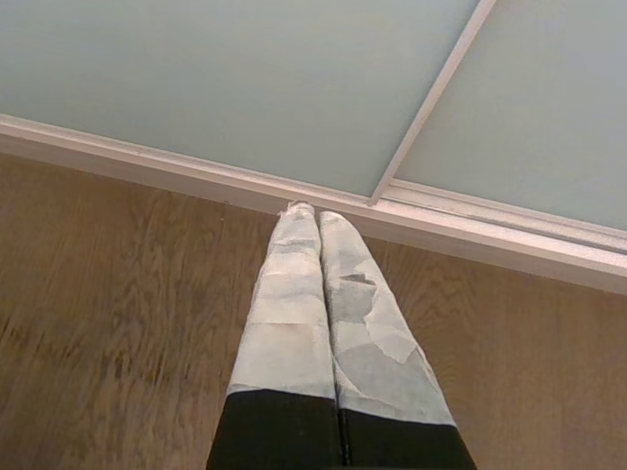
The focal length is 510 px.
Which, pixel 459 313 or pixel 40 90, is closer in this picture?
pixel 40 90

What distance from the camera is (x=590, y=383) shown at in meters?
0.792

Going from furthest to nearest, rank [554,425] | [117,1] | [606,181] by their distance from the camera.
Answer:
1. [554,425]
2. [606,181]
3. [117,1]

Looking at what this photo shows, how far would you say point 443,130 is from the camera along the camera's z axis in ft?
1.952

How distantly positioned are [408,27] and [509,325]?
1.696 ft

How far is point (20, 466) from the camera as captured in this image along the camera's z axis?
0.602 meters

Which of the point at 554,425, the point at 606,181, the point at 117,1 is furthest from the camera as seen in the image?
the point at 554,425

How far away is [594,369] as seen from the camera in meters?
0.803

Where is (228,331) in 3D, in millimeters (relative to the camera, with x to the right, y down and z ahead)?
(-124, 140, 723)

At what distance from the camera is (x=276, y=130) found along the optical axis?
0.645 m

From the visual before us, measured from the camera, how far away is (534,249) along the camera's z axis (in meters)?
0.783

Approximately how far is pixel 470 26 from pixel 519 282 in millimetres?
503

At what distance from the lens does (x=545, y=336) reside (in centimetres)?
81.1

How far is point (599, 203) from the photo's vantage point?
68.1 cm

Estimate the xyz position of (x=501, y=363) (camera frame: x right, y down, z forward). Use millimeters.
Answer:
(281, 194, 780)

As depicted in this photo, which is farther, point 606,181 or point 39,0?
point 606,181

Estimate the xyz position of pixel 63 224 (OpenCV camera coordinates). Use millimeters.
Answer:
(-384, -17, 741)

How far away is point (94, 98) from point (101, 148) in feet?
0.345

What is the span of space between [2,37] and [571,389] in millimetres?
908

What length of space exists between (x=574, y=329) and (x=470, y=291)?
0.173 metres

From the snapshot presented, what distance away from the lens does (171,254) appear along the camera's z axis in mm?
754

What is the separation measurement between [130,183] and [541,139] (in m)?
0.583
